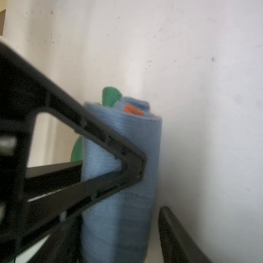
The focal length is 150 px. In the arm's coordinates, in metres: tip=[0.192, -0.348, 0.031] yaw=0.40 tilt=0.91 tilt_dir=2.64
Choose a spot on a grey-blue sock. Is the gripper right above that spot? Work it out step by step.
Grey-blue sock: pixel (115, 211)
Spot straight below the gripper: (119, 215)
Error right in the picture ≈ 0.008 m, ignoring height (the point only appears left of the landing spot because of the viewpoint)
Error up in the picture ≈ 0.007 m
Picture right, in the arm's axes = (cos(yaw), sin(yaw)) = (cos(0.40), sin(0.40)) = (0.921, 0.389)
Picture up, in the arm's axes = (-sin(yaw), cos(yaw)) = (-0.389, 0.921)
Move = error right × picture right + error up × picture up = 0.008 × (0.921, 0.389) + 0.007 × (-0.389, 0.921) = (0.005, 0.010) m
Target = tip + move = (0.192, -0.348) + (0.005, 0.010) = (0.197, -0.338) m
Length of the move = √(0.005² + 0.010²) = 0.011 m
Lined up (within 0.02 m)? 0.011 < 0.02, so yes
